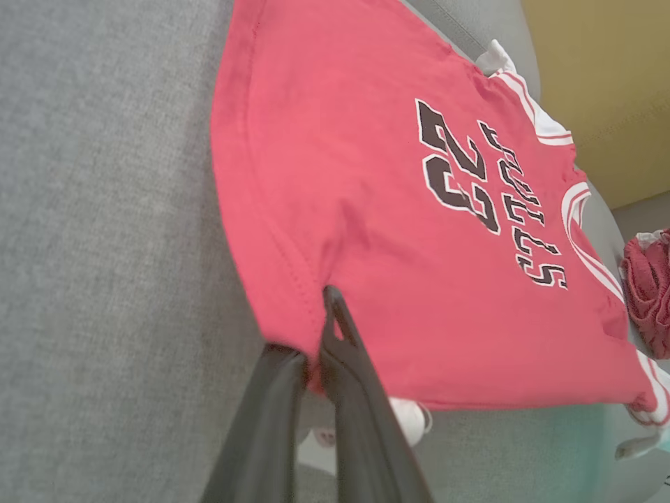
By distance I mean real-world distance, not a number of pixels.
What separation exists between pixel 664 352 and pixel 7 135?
2.160 ft

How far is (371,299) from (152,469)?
0.348 ft

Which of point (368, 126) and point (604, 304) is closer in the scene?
point (368, 126)

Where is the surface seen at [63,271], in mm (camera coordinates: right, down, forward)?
(-88, 6, 103)

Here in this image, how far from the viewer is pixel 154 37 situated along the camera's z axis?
144mm

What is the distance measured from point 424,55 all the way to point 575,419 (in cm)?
33.1

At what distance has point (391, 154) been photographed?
21.1 cm

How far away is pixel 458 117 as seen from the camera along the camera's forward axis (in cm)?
28.7

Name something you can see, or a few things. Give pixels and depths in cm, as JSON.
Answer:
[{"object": "yellow cushion", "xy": [634, 84], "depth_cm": 62.9}, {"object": "garment", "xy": [396, 209], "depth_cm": 19.0}]

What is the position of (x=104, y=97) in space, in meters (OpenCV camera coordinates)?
(-0.088, -0.059, 0.124)

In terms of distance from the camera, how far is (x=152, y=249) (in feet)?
0.396

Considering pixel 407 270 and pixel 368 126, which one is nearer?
pixel 407 270

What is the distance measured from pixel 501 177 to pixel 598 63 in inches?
24.55

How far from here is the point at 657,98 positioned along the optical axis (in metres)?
0.603

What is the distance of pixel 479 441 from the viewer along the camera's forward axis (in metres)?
0.209

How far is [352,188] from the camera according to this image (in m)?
0.172

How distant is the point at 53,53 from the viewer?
11.7cm

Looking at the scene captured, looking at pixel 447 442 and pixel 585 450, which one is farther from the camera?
pixel 585 450
